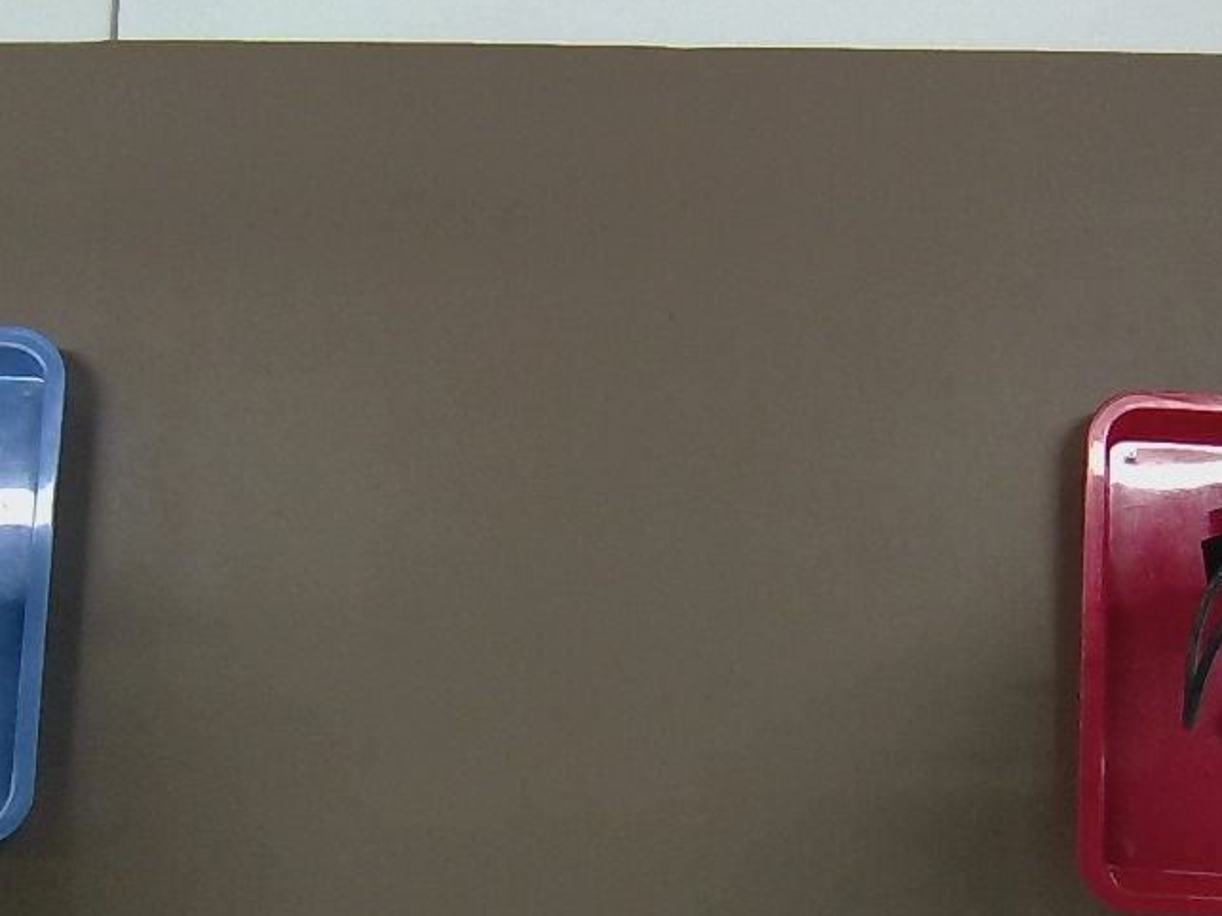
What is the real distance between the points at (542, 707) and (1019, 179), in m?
0.48
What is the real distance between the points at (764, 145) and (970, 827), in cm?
47.7
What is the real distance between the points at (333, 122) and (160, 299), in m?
0.17
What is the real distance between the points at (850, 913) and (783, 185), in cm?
48.8
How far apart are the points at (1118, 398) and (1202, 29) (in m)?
0.28
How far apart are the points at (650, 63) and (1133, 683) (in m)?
0.53
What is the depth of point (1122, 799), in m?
0.83
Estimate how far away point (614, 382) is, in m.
0.88
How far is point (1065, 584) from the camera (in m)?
0.85
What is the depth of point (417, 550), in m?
0.87
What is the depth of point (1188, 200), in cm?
88.5
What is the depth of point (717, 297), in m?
0.88
